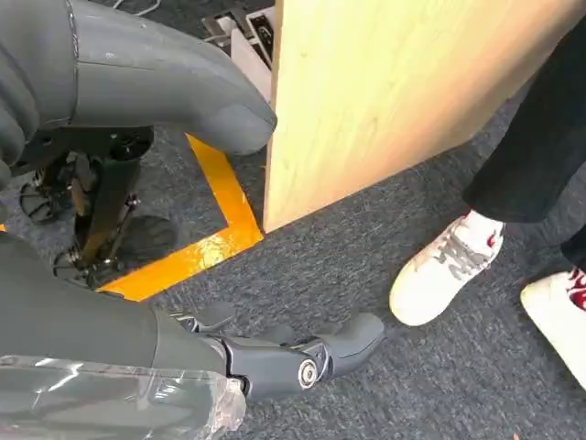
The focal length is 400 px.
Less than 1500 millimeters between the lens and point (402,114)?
yes
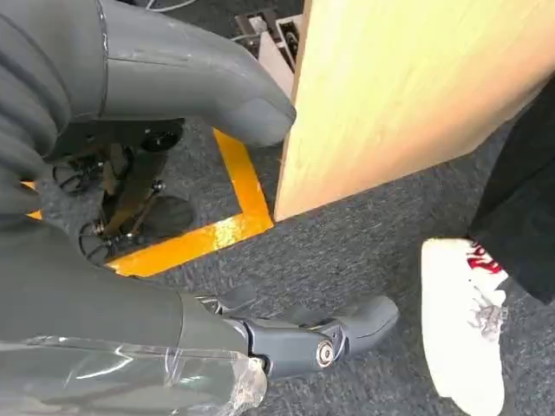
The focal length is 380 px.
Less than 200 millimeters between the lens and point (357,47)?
no
